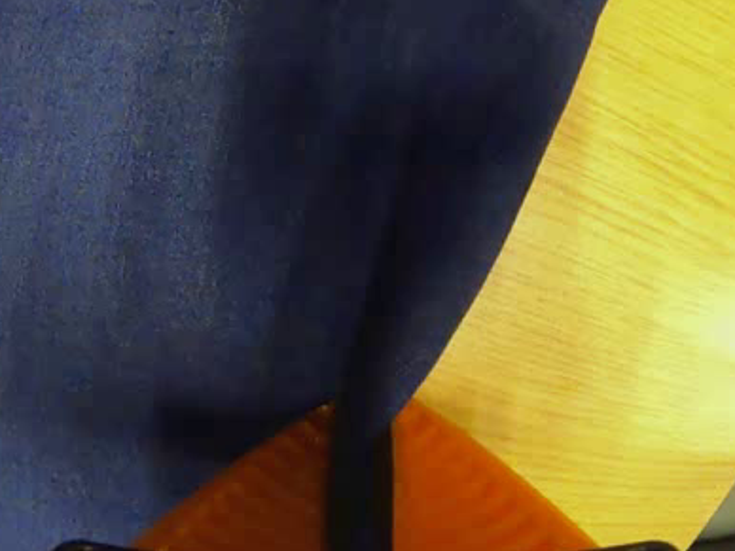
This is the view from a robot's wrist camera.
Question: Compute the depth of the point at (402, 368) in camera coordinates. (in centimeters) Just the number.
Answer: 14.5

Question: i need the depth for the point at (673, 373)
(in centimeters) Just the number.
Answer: 15.9

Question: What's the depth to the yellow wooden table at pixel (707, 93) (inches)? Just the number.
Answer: 5.7

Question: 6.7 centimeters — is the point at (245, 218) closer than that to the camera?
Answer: no

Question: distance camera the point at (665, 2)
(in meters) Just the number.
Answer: 0.139

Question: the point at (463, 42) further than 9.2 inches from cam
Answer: no

